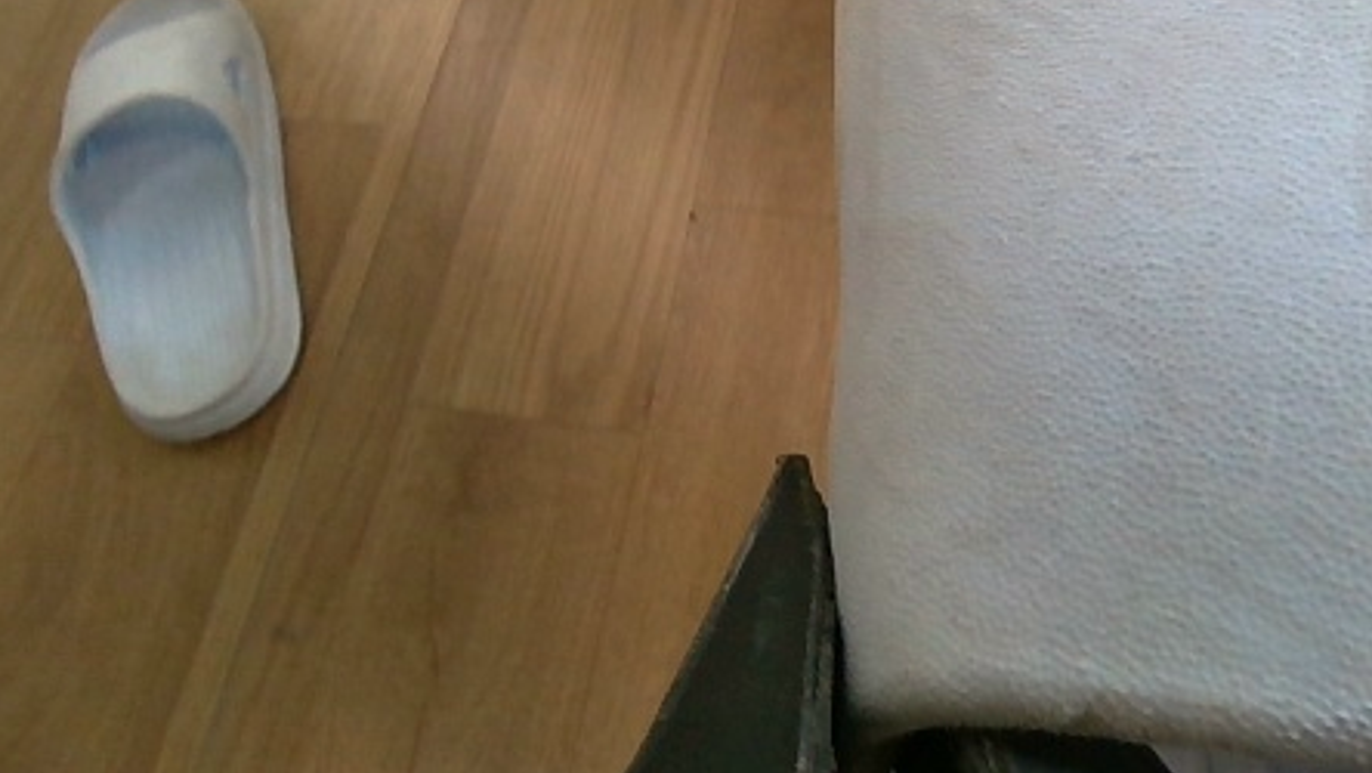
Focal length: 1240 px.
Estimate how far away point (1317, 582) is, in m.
0.062
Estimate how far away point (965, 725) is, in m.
0.065
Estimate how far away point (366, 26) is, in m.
0.620
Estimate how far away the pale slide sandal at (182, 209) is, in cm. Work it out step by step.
True size ≈ 10.0 cm
Endpoints: (61, 222), (286, 198)
Size in the image = √((286 − 61)² + (222 − 198)²) = 226 px
Depth = focal length × true size / size in the image = 1240 × 10.0 / 226 = 54.9 cm
